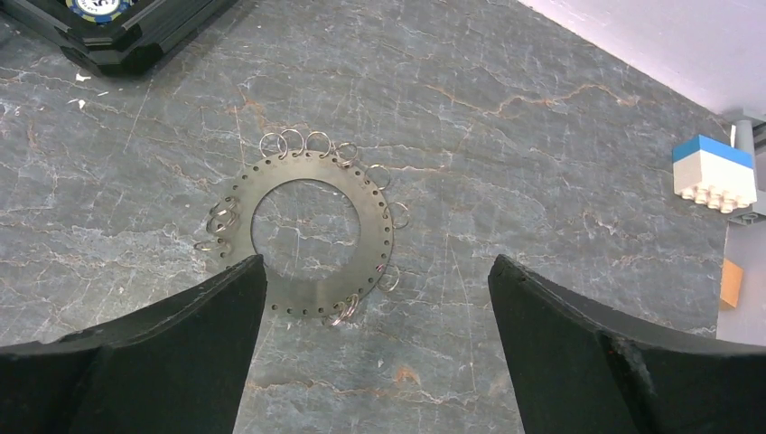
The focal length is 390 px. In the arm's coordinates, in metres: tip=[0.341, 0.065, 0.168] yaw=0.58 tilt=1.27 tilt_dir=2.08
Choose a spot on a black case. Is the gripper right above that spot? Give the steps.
Black case: pixel (116, 49)
Where the gripper would land: (333, 316)
Offset right in the image: about -0.169 m
Offset up in the image: about 0.175 m
Image right, in the arm's axes = (cos(yaw), sin(yaw)) = (cos(0.58), sin(0.58)) = (0.836, 0.548)
Image up, in the arm's axes = (-sin(yaw), cos(yaw)) = (-0.548, 0.836)
Move = offset right * image right + offset up * image up = -0.169 * (0.836, 0.548) + 0.175 * (-0.548, 0.836) = (-0.237, 0.054) m
Goal = tip + move = (0.341, 0.065) + (-0.237, 0.054) = (0.104, 0.119) m
Length of the move = sqrt((-0.237)^2 + 0.054^2) = 0.243 m
Lined up (within 0.02 m)? 0.243 >= 0.02, so no
